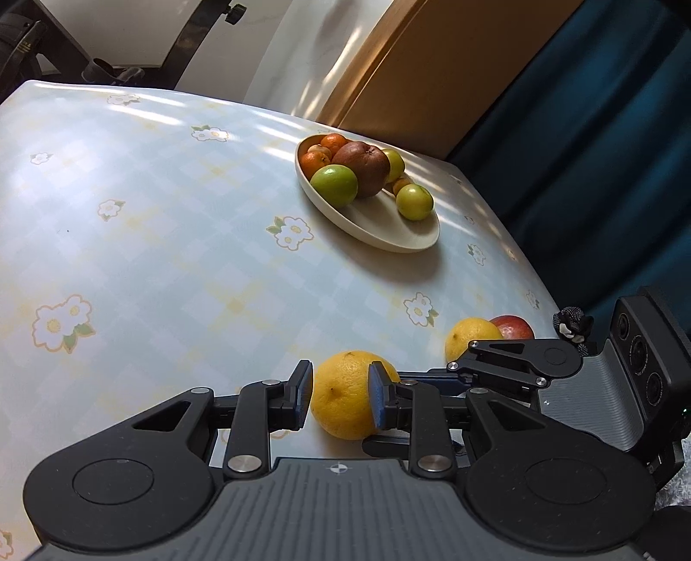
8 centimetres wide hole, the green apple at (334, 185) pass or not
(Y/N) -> Y
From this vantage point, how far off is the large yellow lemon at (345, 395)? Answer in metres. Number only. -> 0.161
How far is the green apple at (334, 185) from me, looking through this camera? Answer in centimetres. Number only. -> 30.2
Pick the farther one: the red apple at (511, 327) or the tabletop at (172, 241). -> red apple
